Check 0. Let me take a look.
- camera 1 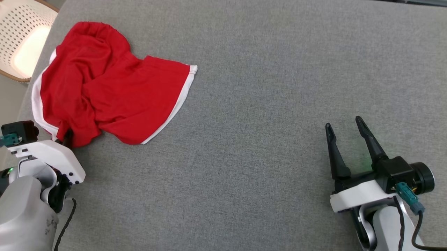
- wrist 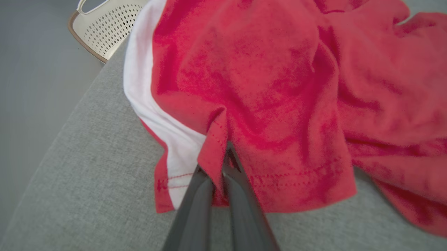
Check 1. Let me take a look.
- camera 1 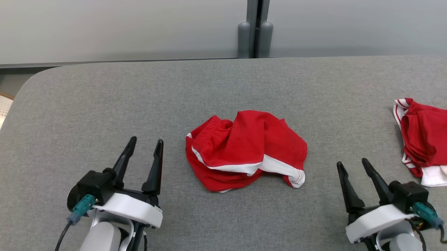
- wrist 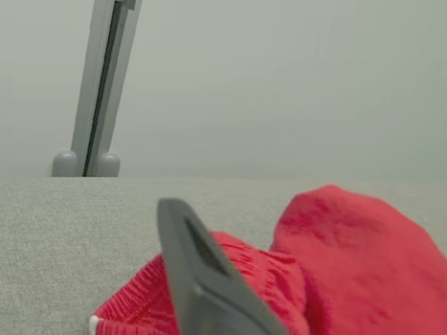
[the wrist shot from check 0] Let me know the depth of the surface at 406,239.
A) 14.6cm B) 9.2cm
B)
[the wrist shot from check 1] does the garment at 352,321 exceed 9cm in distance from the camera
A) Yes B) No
A)
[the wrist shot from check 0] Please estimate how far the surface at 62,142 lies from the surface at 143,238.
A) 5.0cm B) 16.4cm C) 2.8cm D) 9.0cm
D)
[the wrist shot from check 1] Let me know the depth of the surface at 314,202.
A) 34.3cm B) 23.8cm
B)
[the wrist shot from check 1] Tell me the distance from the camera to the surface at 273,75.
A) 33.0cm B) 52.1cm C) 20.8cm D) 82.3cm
D)
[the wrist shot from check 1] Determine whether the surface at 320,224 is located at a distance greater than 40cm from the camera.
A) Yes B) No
B)
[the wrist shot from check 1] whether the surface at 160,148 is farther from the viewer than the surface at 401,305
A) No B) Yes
B)
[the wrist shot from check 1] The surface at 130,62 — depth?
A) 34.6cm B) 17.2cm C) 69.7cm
C)
